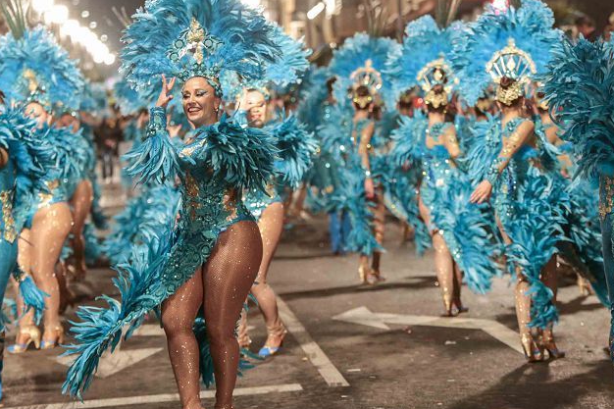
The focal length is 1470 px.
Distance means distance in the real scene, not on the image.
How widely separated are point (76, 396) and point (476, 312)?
5.63 meters

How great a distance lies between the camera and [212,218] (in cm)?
758

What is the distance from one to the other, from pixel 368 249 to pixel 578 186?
489 centimetres

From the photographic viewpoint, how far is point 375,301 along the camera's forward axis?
13.5 metres

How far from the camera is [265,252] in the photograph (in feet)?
34.4

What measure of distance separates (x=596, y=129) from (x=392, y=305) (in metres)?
5.94

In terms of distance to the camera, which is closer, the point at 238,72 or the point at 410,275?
the point at 238,72

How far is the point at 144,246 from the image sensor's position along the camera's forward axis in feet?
27.0

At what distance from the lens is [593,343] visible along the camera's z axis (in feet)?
35.0

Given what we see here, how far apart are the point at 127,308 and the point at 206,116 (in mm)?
1068

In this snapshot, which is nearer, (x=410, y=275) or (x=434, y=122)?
(x=434, y=122)

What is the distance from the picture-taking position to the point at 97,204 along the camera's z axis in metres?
19.1

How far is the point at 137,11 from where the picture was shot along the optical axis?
8.10 meters

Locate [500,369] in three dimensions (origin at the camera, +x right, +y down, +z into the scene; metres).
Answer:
(1.28, 1.09, 9.74)

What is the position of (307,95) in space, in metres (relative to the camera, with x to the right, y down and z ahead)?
(0.01, -1.57, 21.23)

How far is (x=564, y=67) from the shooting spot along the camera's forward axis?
761cm

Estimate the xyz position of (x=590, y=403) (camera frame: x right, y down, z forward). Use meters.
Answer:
(1.63, 1.15, 8.46)

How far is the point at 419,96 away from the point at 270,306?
21.1 ft

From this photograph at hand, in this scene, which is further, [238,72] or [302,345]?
[302,345]

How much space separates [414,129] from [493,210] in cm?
241

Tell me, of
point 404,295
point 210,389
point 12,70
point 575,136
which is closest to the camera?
point 575,136

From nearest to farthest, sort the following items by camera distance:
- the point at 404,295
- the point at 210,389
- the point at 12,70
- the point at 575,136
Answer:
the point at 575,136 → the point at 210,389 → the point at 12,70 → the point at 404,295

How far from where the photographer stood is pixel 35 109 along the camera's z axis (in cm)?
1123
